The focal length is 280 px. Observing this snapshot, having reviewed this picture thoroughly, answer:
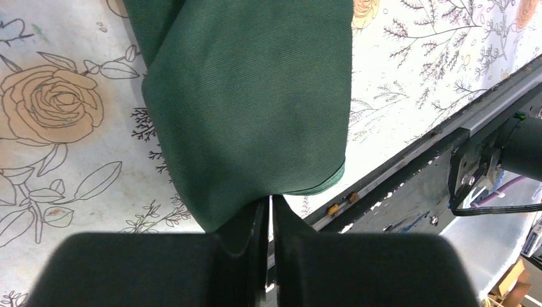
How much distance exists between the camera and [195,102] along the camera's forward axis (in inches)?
4.07

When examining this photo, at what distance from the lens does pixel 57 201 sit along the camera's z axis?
0.327 feet

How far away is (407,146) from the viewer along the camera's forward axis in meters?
0.228

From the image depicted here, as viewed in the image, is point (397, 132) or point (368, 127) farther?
point (397, 132)

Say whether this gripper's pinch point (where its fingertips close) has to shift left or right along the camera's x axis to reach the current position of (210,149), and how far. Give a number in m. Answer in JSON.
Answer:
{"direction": "left", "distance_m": 0.023}

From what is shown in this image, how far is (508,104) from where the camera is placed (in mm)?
306

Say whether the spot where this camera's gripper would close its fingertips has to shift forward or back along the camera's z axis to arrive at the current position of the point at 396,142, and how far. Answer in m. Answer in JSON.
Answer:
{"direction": "forward", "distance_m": 0.060}

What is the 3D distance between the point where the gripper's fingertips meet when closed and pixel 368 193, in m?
0.116

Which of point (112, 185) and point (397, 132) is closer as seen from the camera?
point (112, 185)

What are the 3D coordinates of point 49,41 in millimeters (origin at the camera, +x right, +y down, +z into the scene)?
(-69, -35, 84)

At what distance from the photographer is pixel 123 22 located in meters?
0.092

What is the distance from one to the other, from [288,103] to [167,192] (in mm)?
67

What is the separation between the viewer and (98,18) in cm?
8.8

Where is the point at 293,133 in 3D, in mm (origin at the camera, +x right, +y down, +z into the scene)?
(10, -11, 128)

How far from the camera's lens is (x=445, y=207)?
0.987 ft

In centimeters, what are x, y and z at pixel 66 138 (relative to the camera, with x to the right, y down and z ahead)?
(-7.2, -0.6, 9.5)

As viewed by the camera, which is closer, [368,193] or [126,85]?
[126,85]

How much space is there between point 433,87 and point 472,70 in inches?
2.30

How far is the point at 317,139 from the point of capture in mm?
137

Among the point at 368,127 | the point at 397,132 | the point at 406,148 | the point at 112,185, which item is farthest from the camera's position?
the point at 406,148

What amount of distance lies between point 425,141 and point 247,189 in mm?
196

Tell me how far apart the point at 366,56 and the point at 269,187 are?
0.098 m

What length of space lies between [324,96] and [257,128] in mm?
37

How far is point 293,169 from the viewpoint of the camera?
13.4 centimetres

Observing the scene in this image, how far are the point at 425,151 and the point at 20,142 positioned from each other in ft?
0.924

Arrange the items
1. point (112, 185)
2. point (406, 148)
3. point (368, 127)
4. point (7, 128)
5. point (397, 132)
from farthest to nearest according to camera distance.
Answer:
point (406, 148)
point (397, 132)
point (368, 127)
point (112, 185)
point (7, 128)

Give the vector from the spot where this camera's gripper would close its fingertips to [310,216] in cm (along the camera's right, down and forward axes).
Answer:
(2.9, 2.3, 4.3)
